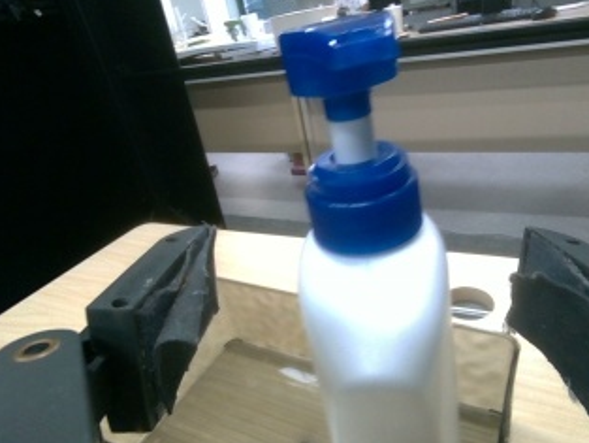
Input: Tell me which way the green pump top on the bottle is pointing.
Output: The pump top is blue, not green, and its head points to the left.
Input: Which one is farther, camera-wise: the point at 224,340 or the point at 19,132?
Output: the point at 19,132
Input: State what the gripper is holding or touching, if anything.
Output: Nothing; its jaws are open.
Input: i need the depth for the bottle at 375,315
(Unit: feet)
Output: 0.4 feet
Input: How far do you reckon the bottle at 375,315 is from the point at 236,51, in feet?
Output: 6.2 feet
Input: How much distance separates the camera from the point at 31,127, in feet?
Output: 4.1 feet
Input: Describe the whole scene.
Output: A white bottle with a blue pump top stands between the open dark jaws of a gripper. Behind it are a see-through, tray-like object and a light wooden surface. Farther back is a cluttered work surface, with a large black area on the left.
